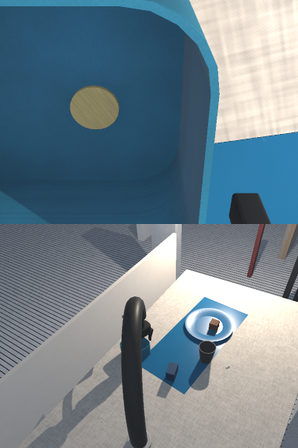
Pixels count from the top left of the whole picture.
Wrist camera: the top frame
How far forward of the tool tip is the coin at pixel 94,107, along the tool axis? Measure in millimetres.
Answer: 48
